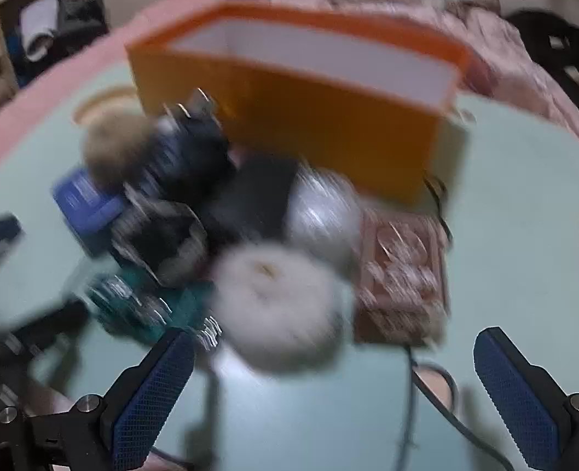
Q1. What depth would a depth sensor at the camera report for pixel (559, 383)?
A) 3 centimetres
B) 6 centimetres
C) 12 centimetres
A1. C

Q2. Camera distance of pixel (207, 224)?
A) 15 centimetres
B) 9 centimetres
C) 6 centimetres
D) 4 centimetres
A2. A

Q3. Which is farther from the spot the photo was taken from, pixel (545, 174) or pixel (84, 221)?
A) pixel (545, 174)
B) pixel (84, 221)
A3. A

Q4. Please determine how far apart pixel (545, 174) and pixel (273, 141) are.
A) 22 centimetres
B) 67 centimetres
C) 12 centimetres
D) 38 centimetres
A4. A

Q5. Distance of pixel (68, 243) from the lens?
A) 30 centimetres
B) 49 centimetres
C) 19 centimetres
D) 78 centimetres
A5. C

Q6. what depth is pixel (540, 170) at
A) 10 centimetres
B) 22 centimetres
C) 45 centimetres
A6. B

Q7. From this vantage point, how far off is pixel (273, 141)?
A) 48 centimetres
B) 32 centimetres
C) 14 centimetres
D) 21 centimetres
A7. D

